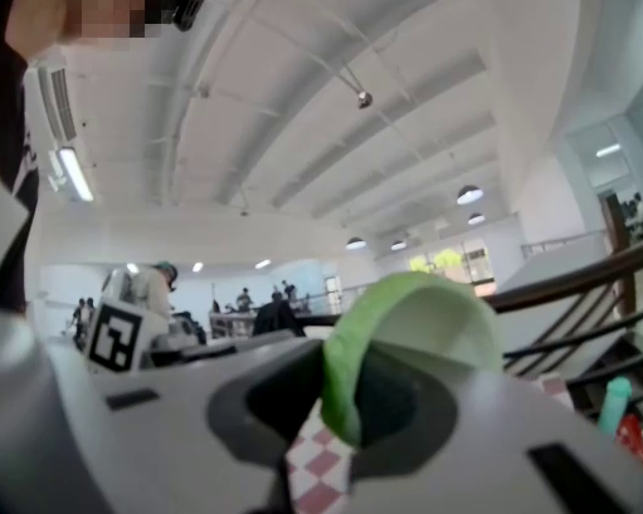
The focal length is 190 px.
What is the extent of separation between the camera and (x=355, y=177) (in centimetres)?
475.0

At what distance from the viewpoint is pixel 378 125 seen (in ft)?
9.769

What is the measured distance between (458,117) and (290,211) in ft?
16.195

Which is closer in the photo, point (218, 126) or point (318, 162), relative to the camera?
point (218, 126)

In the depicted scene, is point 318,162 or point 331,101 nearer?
point 331,101

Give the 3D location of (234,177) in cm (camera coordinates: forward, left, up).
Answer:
(376.6, 190.3, 170.3)

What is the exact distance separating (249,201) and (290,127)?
2.811 meters

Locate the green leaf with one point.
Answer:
[412, 322]

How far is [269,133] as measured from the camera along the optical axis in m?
2.760

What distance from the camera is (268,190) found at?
4676 millimetres

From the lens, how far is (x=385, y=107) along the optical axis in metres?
2.668

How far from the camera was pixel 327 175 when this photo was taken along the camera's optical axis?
4.423 meters

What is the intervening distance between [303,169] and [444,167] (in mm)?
3827

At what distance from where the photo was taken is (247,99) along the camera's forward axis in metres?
2.105

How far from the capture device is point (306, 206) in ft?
19.106

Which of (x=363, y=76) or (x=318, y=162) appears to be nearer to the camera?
(x=363, y=76)

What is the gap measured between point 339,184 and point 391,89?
2799mm

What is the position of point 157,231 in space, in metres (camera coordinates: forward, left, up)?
(3.621, 3.756, 0.537)
